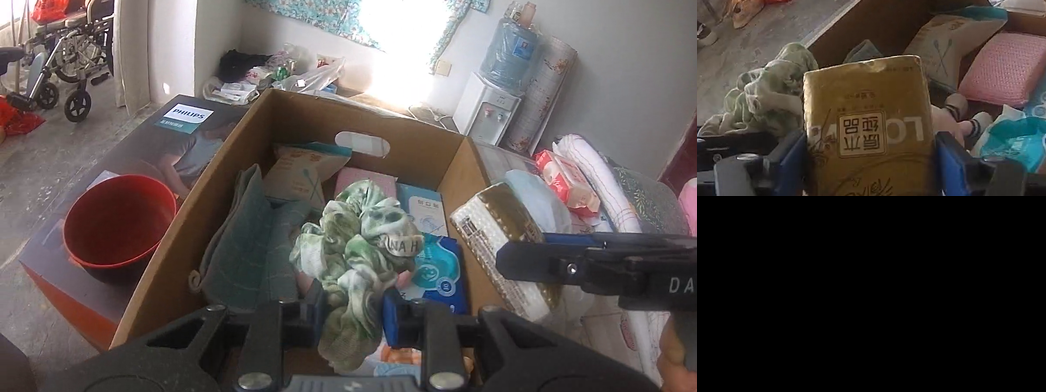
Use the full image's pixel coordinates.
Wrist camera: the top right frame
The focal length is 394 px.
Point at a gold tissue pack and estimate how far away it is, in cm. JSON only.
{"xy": [871, 141], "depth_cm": 11.8}
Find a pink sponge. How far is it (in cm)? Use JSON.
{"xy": [1010, 63], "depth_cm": 39.9}
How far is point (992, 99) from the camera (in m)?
0.385
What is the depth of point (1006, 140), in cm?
33.0
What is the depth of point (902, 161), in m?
0.115
